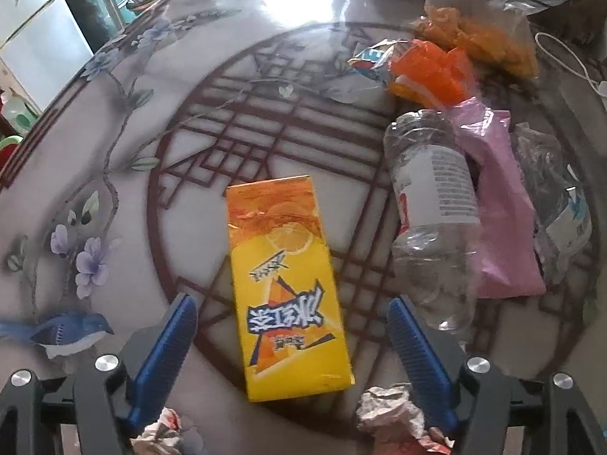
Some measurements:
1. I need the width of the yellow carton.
5.8 centimetres
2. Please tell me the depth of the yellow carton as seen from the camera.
17.4 centimetres
